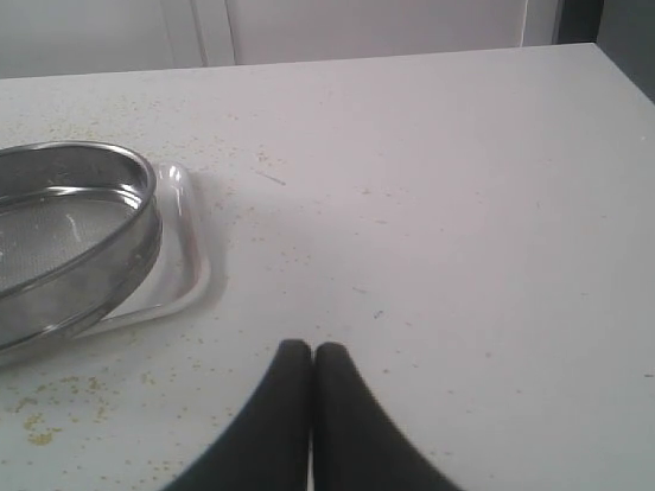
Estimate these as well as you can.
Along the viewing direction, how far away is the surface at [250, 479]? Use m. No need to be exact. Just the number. 0.07
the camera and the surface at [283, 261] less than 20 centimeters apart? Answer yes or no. no
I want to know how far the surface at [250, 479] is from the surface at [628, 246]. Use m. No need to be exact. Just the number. 0.38
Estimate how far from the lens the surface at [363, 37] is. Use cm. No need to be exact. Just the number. 102
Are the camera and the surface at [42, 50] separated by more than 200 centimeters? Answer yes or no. no
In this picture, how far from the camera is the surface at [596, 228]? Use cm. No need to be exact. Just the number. 41
